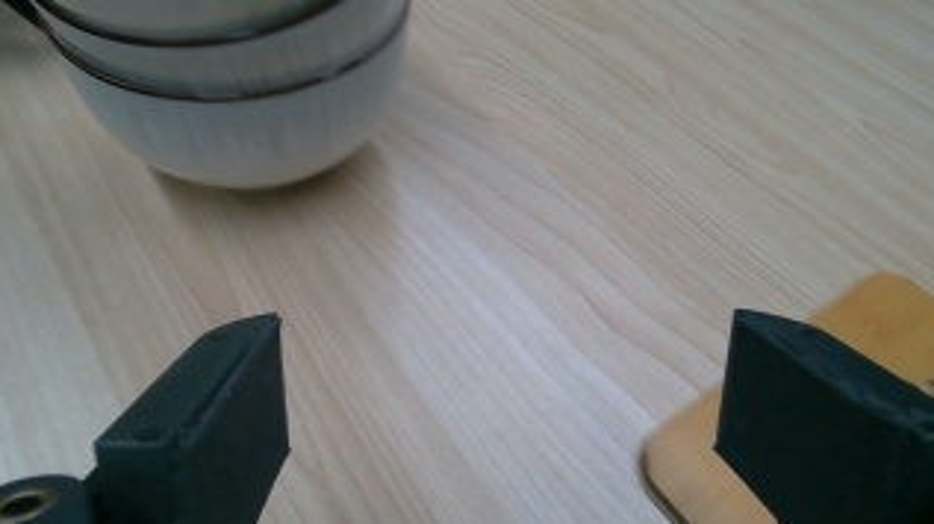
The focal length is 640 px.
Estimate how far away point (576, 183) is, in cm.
25.7
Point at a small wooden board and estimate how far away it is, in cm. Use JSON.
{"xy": [891, 322], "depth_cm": 22.3}
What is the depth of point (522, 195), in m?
0.250
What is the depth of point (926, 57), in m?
0.336
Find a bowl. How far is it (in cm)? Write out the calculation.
Position in the image: (260, 139)
Opposite edges: (104, 125), (391, 88)
Size in the image = √((391 - 104)² + (125 - 88)²) = 289 px
True size ≈ 9.0 cm
Distance from the camera = focal length × true size / size in the image = 640 × 9.0 / 289 = 19.9 cm
